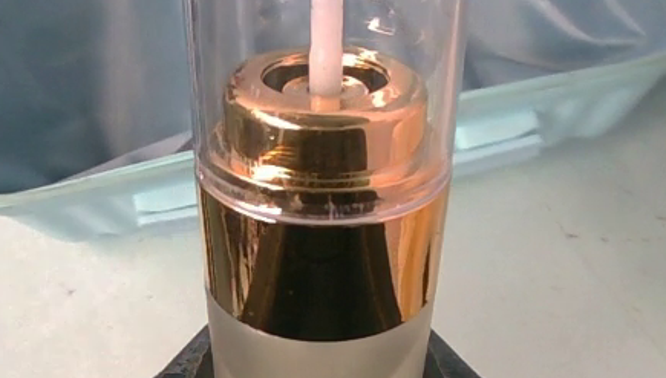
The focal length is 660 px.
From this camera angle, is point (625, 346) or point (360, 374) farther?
point (625, 346)

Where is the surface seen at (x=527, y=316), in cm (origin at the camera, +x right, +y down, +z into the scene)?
(12.5, 8.2, 41.7)

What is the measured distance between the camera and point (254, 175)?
0.273ft

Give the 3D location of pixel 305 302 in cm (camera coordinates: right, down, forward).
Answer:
(-0.4, 1.5, 8.9)

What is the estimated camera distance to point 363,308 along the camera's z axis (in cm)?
9.0

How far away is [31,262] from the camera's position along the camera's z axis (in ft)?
1.45

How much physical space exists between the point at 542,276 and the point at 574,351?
51 mm

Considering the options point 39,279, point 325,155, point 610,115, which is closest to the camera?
point 325,155

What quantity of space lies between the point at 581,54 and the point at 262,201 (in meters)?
0.38

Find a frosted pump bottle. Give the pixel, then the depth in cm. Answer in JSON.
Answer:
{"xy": [322, 291], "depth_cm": 8.8}

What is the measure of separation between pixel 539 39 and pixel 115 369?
345mm

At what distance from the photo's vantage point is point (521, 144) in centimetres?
35.5

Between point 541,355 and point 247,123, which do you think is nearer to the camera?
point 247,123

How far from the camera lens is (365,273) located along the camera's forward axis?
8.8cm

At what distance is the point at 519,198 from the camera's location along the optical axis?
0.44 m

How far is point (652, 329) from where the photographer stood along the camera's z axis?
1.350ft

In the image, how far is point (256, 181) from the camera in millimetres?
83
